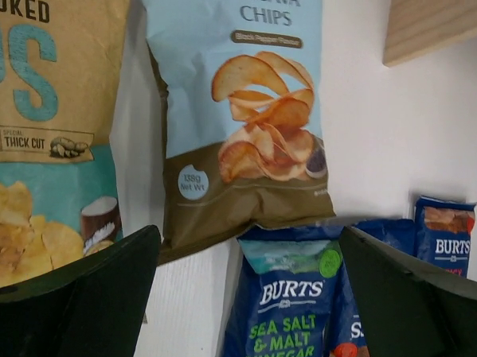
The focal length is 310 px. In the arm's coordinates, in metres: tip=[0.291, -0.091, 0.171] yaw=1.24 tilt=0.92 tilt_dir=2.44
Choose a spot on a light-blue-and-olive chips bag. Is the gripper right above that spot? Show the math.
Light-blue-and-olive chips bag: pixel (236, 61)
Going straight down, the gripper lands at: (194, 214)
Error right in the image ≈ 0.020 m
Error up in the image ≈ 0.111 m
Image right, in the arm's axes = (cos(yaw), sin(yaw)) = (cos(1.24), sin(1.24)) = (0.325, 0.946)
Image up, in the arm's axes = (-sin(yaw), cos(yaw)) = (-0.946, 0.325)
Move = error right · image right + error up · image up = 0.020 · (0.325, 0.946) + 0.111 · (-0.946, 0.325) = (-0.099, 0.055) m
Target = tip + move = (0.291, -0.091) + (-0.099, 0.055) = (0.192, -0.036) m
Distance to move = √((-0.099)² + 0.055²) = 0.113 m
Lined up (within 0.02 m)? 0.113 ≥ 0.02, so no
